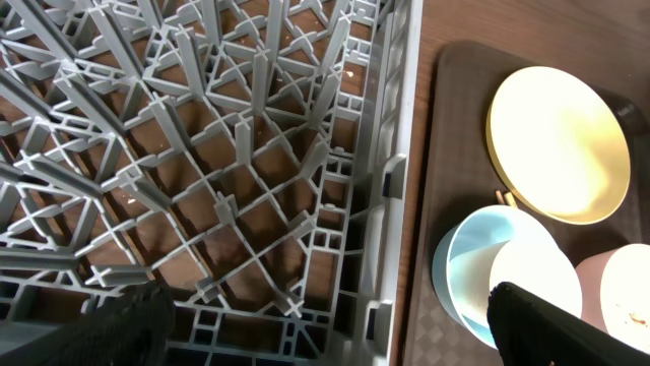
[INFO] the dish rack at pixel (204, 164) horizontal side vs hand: left
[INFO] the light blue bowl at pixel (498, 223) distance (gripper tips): 26.2 centimetres
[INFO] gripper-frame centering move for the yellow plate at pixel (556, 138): 26.8 centimetres to the right and 5.0 centimetres down
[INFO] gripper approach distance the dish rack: 19.5 centimetres
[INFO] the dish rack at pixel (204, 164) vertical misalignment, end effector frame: 4.0 centimetres down
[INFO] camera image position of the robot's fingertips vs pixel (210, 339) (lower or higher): higher
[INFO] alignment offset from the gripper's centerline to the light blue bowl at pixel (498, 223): 15.8 centimetres to the right and 9.5 centimetres down
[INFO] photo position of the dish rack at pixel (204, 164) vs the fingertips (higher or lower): higher
